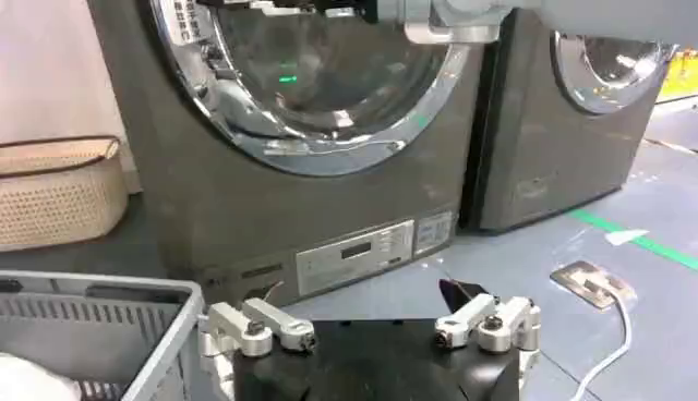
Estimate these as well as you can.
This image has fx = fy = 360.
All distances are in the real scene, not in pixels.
The spot at pixel (384, 77) lies at a distance from the spot at pixel (478, 202) of about 18.2 inches.
Going straight from the spot at pixel (89, 56) to the spot at pixel (598, 50) covers 58.1 inches.
The direct distance between the spot at pixel (95, 94) and the spot at pixel (624, 218) works out to 68.8 inches.
Seen from the camera, the spot at pixel (478, 202) lies at a depth of 37.9 inches.
The estimated depth of the spot at pixel (598, 50) from the camera is 33.1 inches.
